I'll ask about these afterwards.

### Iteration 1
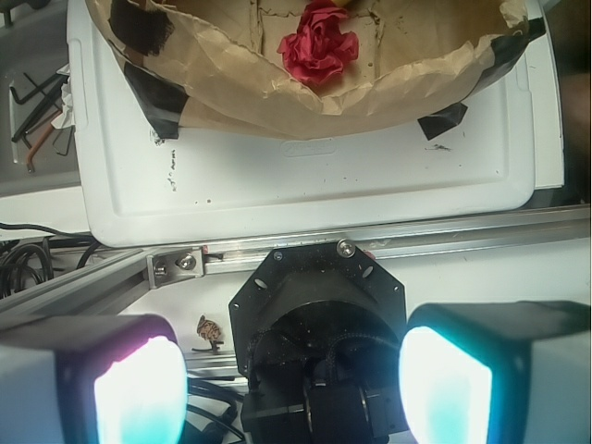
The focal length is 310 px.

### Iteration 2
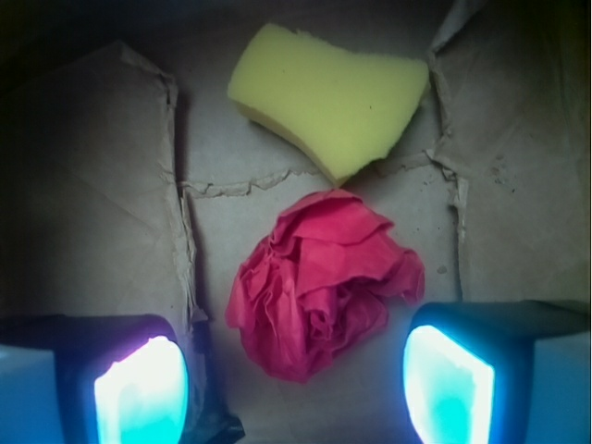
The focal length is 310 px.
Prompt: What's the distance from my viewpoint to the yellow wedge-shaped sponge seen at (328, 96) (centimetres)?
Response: 8.9 cm

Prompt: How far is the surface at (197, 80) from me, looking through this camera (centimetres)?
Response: 12.0 cm

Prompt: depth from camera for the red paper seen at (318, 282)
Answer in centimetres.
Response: 7.4 cm

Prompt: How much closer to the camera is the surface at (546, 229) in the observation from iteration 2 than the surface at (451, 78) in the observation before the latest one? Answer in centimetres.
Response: 2.8 cm

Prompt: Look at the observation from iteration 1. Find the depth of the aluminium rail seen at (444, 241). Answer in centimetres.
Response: 26.7 cm

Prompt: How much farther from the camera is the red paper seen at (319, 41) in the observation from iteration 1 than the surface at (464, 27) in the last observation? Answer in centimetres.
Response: 12.4 cm

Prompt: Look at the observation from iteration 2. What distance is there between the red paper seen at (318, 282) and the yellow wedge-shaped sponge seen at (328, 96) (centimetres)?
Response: 5.4 cm

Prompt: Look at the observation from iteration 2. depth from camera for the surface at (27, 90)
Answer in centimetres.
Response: 12.4 cm

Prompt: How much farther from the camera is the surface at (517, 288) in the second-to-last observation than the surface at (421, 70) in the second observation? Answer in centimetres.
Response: 18.5 cm

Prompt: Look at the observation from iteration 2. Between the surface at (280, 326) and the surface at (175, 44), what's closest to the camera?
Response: The surface at (280, 326)

